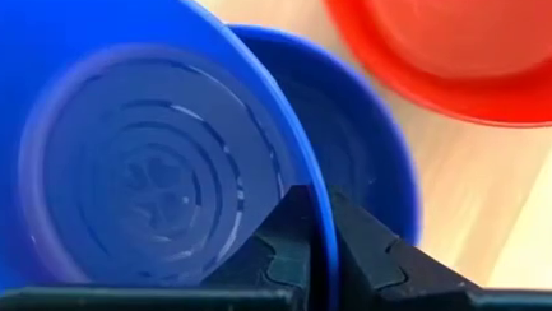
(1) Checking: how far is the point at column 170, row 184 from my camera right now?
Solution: Looks like 13.0 centimeters.
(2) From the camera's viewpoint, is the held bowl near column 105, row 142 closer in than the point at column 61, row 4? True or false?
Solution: False.
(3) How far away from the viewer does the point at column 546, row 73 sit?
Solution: About 15.6 centimeters from the camera.
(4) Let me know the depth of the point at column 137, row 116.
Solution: I'd estimate 12.7 centimeters.
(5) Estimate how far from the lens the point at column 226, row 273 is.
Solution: Looks like 6.2 centimeters.
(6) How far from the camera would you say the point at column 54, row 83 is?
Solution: Looks like 12.6 centimeters.
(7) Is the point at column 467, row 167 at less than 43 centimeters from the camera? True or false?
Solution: True.
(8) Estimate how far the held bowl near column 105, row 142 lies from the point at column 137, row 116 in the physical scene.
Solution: Estimated: 1.4 centimeters.
